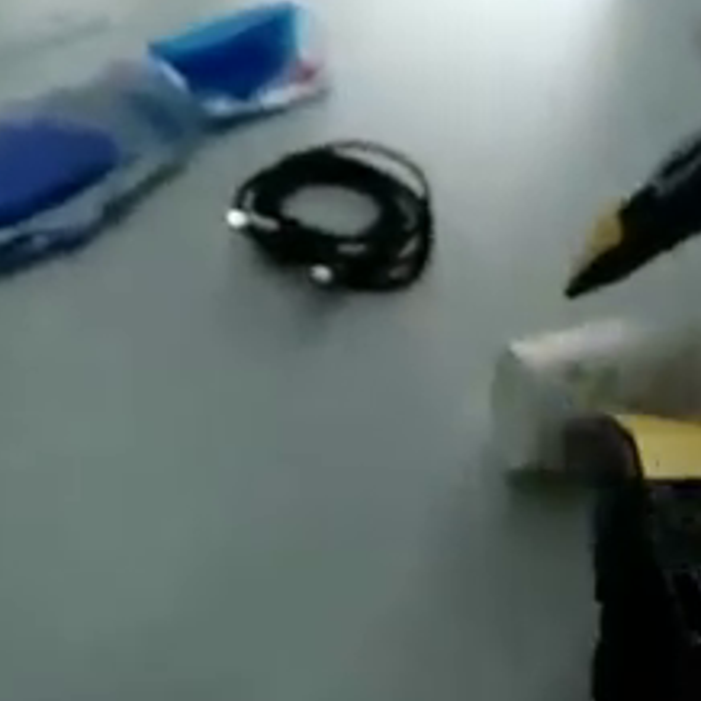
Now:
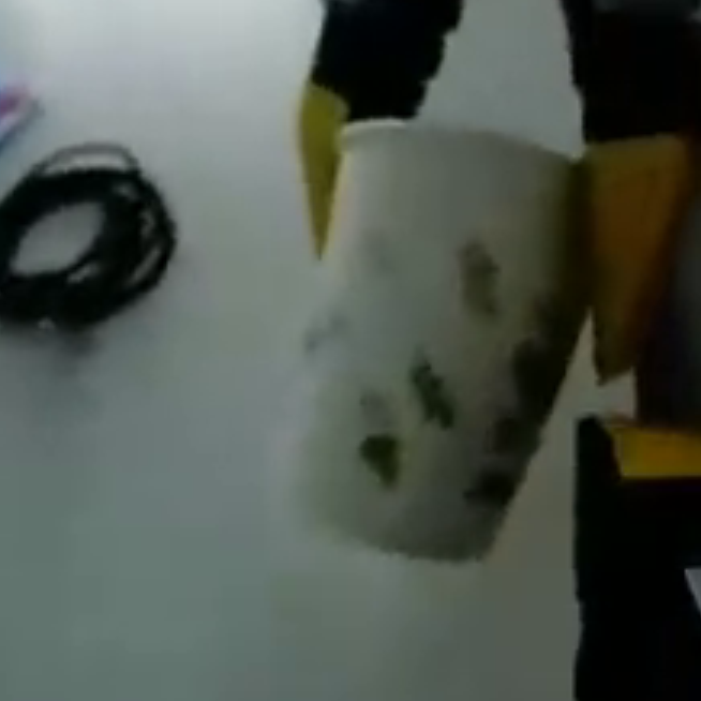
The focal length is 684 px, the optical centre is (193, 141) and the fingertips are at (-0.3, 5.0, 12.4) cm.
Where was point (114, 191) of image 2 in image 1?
[394, 199]
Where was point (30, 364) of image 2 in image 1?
[282, 298]
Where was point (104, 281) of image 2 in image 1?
[366, 262]
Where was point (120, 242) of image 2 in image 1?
[386, 238]
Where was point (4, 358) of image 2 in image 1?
[259, 282]
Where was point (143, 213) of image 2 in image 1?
[409, 227]
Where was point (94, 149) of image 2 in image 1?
[389, 156]
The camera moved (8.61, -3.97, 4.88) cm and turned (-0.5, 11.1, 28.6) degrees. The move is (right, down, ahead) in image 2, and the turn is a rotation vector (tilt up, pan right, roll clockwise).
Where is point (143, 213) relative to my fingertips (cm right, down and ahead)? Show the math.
Match in image 1: (409, 227)
Lens distortion: too large to triangulate
Depth by eye ≈ 33.8 cm
Right of the camera = (x − centre x) × depth / focal length = (143 − 193) × 33.8 / 684 = -2.5 cm
Down from the camera = (y − centre y) × depth / focal length = (213 − 141) × 33.8 / 684 = 3.6 cm
Offset = (right, down, depth) − fingertips = (-2.5, 3.6, 33.8) − (-0.3, 5.0, 12.4) = (-2.2, -1.4, 21.4) cm
Would closing now pinch that exact spot? no
